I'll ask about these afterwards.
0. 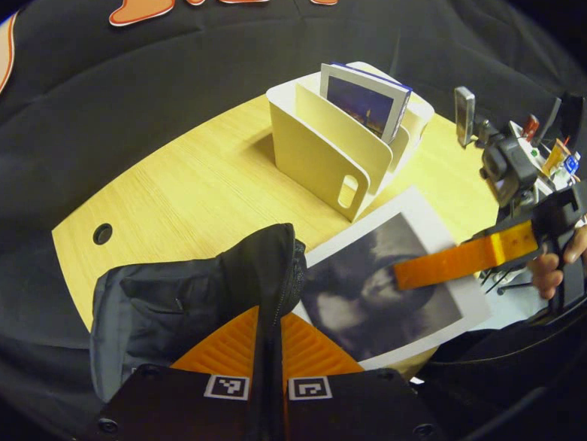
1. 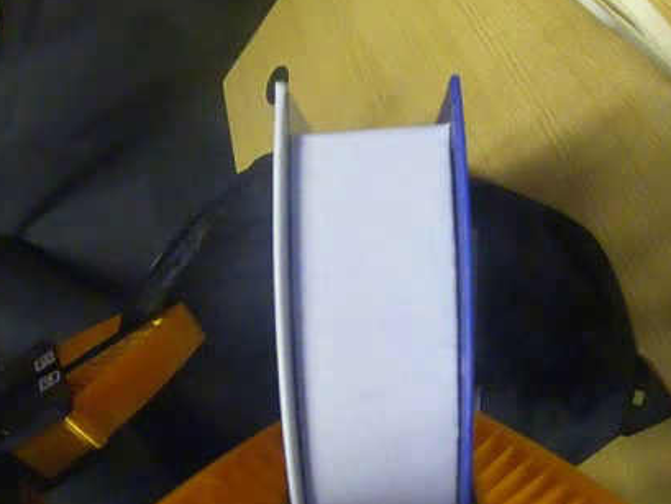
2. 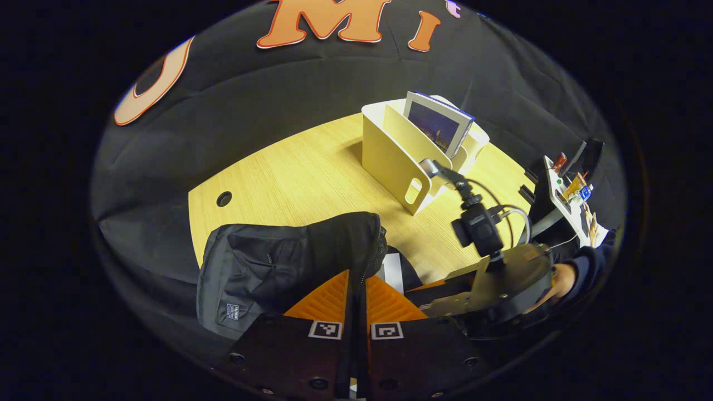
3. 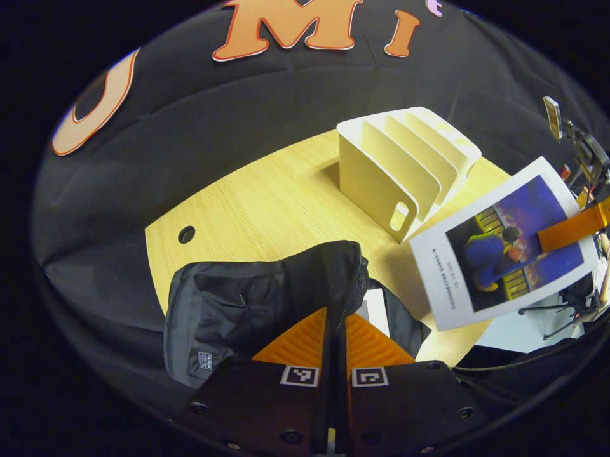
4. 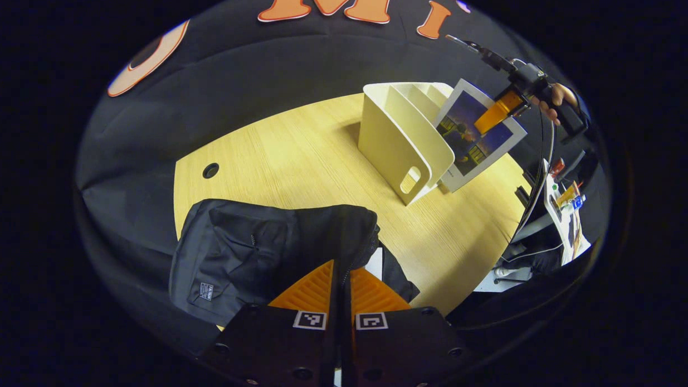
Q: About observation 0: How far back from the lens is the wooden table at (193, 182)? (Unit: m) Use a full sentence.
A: The depth of the wooden table at (193, 182) is 0.493 m.
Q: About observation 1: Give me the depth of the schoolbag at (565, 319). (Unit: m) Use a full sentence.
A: The distance between the lens and the schoolbag at (565, 319) is 0.292 m.
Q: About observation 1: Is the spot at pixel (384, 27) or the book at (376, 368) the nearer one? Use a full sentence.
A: Between the spot at pixel (384, 27) and the book at (376, 368), the one that comes first in depth is the book at (376, 368).
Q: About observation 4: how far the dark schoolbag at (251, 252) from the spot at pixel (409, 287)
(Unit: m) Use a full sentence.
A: Between the dark schoolbag at (251, 252) and the spot at pixel (409, 287), the distance is 0.302 m.
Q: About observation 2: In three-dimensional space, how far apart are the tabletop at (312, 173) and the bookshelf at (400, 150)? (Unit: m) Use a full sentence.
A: The vector from the tabletop at (312, 173) to the bookshelf at (400, 150) has a length of 0.268 m.
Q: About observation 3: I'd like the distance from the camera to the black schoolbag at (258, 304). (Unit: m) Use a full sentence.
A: The depth of the black schoolbag at (258, 304) is 0.323 m.
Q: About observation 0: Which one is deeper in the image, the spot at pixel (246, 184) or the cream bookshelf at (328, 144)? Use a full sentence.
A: Of the cream bookshelf at (328, 144) and the spot at pixel (246, 184), the one farther from the camera is the spot at pixel (246, 184).
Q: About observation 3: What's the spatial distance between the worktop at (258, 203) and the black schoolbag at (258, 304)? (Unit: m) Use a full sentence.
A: The distance from the worktop at (258, 203) to the black schoolbag at (258, 304) is 0.298 m.
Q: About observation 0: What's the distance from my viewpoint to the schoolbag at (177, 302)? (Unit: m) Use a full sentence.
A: Relative to the camera, the schoolbag at (177, 302) sits at a depth of 0.313 m.
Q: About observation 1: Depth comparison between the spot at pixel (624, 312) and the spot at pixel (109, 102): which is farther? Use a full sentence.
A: Between the spot at pixel (624, 312) and the spot at pixel (109, 102), the greater distance from the camera belongs to the spot at pixel (109, 102).
